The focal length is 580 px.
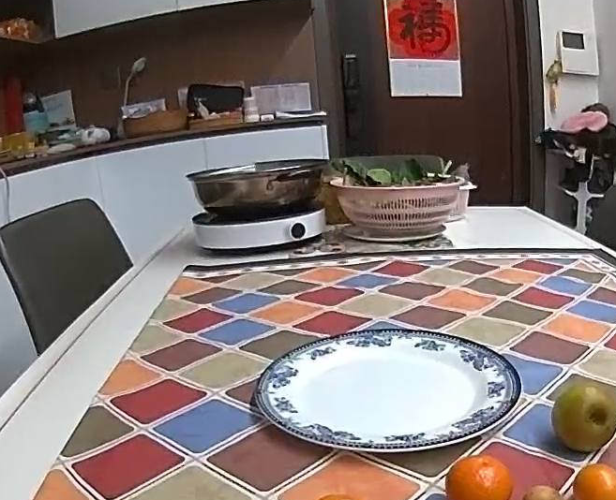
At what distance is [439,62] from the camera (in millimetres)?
2560

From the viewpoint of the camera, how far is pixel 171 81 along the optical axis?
7.808 ft

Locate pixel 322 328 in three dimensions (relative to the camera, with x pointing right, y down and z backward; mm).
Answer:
(16, 87, -636)

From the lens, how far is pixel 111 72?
2.358 meters

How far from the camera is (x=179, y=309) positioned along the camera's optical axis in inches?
29.73

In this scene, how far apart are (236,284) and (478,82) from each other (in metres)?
2.127

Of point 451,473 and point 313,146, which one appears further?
point 313,146

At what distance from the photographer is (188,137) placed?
2.179 metres

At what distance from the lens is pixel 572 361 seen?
0.508 meters

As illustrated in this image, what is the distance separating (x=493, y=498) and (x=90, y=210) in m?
1.108

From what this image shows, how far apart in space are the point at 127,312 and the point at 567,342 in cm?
55.8

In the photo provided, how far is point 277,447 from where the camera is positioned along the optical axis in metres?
0.400

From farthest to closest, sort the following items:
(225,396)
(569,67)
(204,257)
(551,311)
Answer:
(569,67) → (204,257) → (551,311) → (225,396)

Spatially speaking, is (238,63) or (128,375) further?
(238,63)

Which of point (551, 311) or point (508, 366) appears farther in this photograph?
point (551, 311)

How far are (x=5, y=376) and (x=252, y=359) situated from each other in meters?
1.054

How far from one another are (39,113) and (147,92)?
1.627ft

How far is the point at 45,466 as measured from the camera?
395 mm

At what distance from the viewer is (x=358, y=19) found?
2.523 meters

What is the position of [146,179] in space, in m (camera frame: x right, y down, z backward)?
(-0.618, -0.297, -2.196)

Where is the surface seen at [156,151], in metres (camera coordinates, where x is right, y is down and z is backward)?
(-0.576, -0.405, -2.179)

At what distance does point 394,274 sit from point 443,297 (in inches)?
4.82

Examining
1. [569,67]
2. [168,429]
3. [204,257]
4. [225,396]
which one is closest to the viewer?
[168,429]
